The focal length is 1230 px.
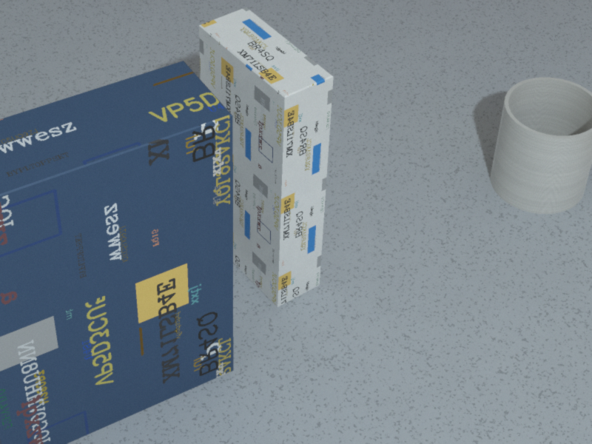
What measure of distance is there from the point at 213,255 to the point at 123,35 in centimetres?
42.9

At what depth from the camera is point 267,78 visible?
0.766m

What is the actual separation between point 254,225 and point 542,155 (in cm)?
23.0

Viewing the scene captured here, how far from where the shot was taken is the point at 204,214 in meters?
0.726

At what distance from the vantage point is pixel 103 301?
2.380ft

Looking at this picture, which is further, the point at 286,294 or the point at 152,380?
the point at 286,294

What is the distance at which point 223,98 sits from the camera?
32.28 inches

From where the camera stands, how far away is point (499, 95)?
3.527ft

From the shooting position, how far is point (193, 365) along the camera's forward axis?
0.812 m

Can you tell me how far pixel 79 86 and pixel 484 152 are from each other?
35.1 cm

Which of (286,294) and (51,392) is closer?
(51,392)

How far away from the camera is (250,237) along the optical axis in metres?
0.873

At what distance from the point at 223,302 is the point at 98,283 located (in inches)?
3.99

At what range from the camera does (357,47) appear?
1.120 m

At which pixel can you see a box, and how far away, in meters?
[272, 149], 0.793 meters

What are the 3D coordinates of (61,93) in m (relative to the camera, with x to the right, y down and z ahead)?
(-0.201, -0.110, 1.057)

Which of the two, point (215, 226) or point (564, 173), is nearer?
point (215, 226)

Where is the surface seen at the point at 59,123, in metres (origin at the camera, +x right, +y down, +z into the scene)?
(-0.130, -0.054, 0.677)
